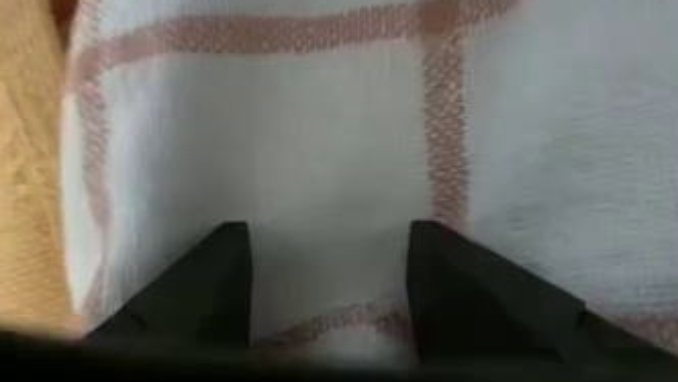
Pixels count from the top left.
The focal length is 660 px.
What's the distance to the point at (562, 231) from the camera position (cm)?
10.5 cm
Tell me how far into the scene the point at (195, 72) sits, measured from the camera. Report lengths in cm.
11.2 cm
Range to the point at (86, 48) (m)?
0.117 m
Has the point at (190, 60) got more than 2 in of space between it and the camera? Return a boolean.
True
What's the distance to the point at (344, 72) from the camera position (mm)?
118 mm
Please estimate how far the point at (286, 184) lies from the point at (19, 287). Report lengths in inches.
2.7 in
